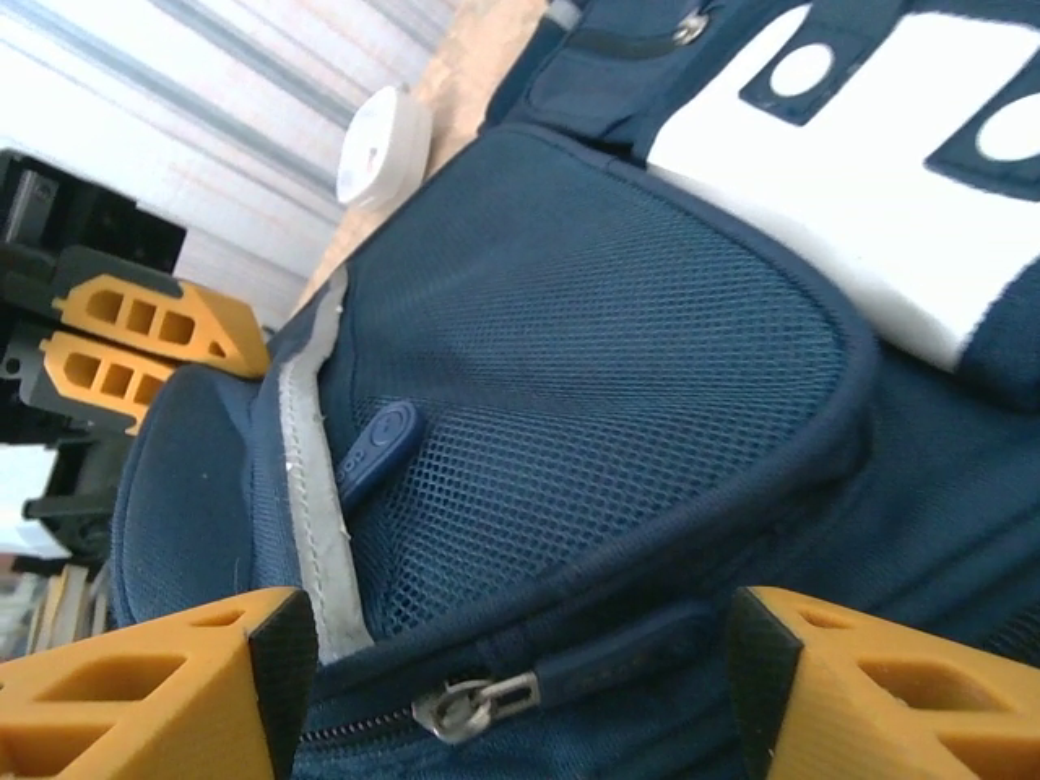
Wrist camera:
how big is the metal zip slider at (457, 714) lengthwise Answer: 1.9 centimeters
